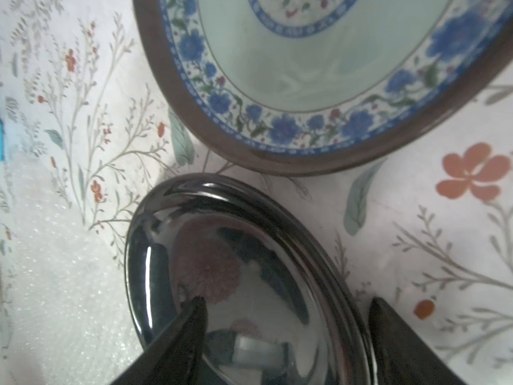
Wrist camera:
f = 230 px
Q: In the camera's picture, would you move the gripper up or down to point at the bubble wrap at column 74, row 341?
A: Down
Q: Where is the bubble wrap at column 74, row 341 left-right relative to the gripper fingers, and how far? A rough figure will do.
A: Left: 246 mm
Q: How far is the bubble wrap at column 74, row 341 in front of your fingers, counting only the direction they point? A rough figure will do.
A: 93 mm
